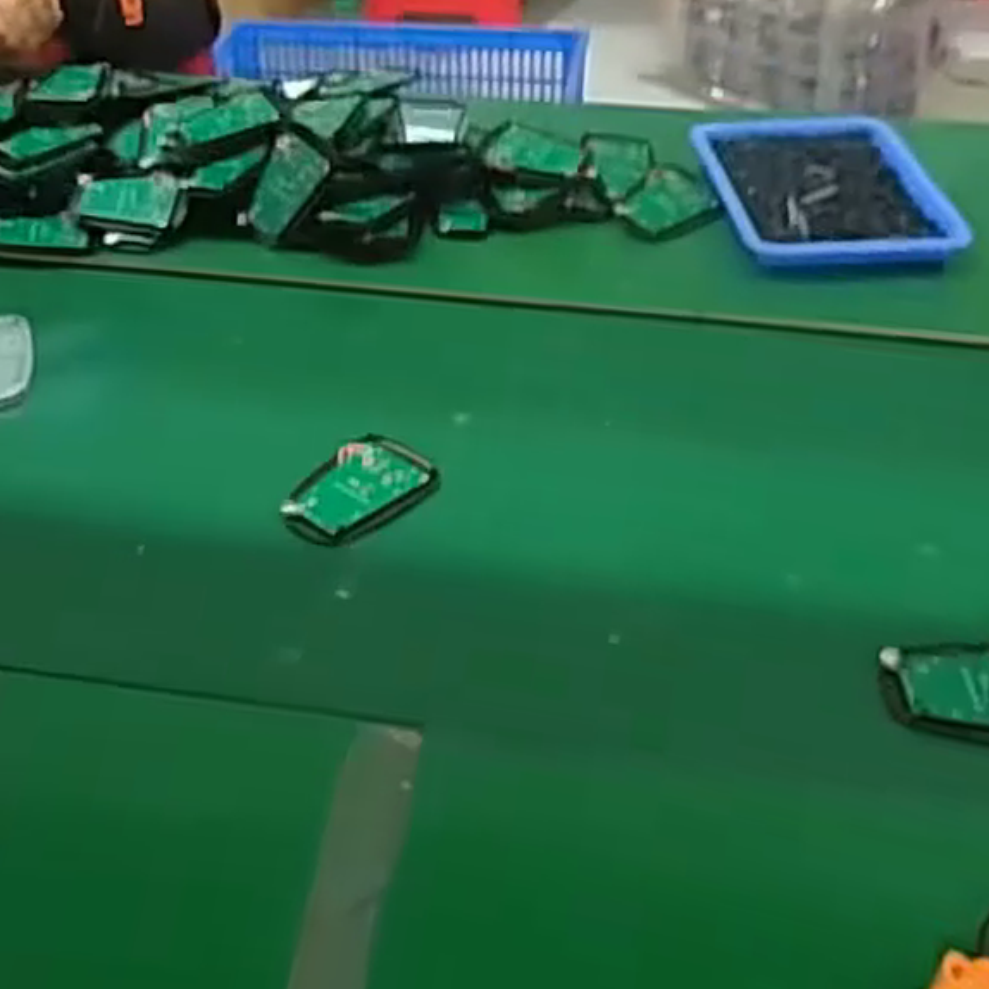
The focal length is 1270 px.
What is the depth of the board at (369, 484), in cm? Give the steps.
Edges: (292, 532), (416, 452)
True span ≈ 9.0 cm
Span in the image = √((416 - 292)² + (532 - 452)²) = 148 px
Depth = focal length · true span / span in the image = 1270 · 9.0 / 148 = 77.2 cm
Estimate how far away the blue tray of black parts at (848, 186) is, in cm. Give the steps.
Edges: (690, 131), (971, 243)
True span ≈ 25.5 cm
Span in the image = √((971 - 690)² + (243 - 131)²) = 302 px
Depth = focal length · true span / span in the image = 1270 · 25.5 / 302 = 107.2 cm
